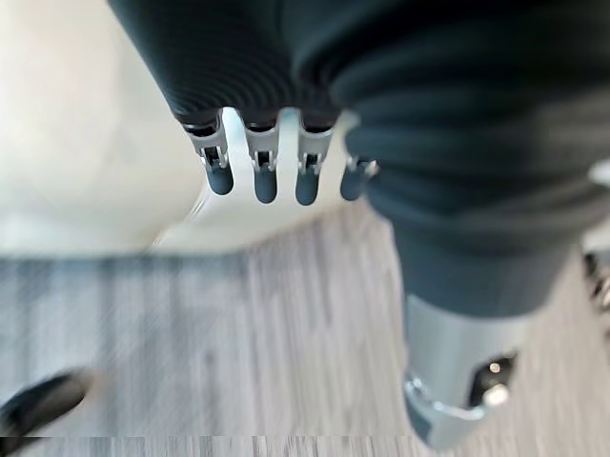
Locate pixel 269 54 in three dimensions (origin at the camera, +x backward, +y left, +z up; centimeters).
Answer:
(-7.1, 1.0, 4.5)

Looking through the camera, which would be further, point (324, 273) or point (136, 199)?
point (324, 273)

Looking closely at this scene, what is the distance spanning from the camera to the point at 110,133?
0.265 m

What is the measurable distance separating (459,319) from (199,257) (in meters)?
0.683

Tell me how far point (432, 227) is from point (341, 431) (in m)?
0.906

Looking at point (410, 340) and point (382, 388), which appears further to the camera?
point (382, 388)

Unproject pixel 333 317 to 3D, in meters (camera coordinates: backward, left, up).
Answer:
(-0.874, -0.063, -0.211)

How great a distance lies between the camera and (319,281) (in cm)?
87.0

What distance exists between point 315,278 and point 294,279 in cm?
7.2

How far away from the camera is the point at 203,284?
0.680m

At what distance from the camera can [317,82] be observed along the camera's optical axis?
69 mm

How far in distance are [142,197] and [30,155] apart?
113 mm

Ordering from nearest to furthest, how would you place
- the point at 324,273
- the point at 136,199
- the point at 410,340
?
the point at 410,340
the point at 136,199
the point at 324,273

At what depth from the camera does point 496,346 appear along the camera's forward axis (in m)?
0.074

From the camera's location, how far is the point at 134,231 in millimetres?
477

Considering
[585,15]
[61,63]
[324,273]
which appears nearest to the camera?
[585,15]

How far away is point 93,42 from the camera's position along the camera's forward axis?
0.751 ft

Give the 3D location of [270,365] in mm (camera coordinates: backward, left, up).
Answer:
(-732, 101, -293)

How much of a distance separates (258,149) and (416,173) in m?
0.143

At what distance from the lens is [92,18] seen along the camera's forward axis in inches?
8.79

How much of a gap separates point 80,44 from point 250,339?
2.035 ft

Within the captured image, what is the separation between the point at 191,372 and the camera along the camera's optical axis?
623 mm
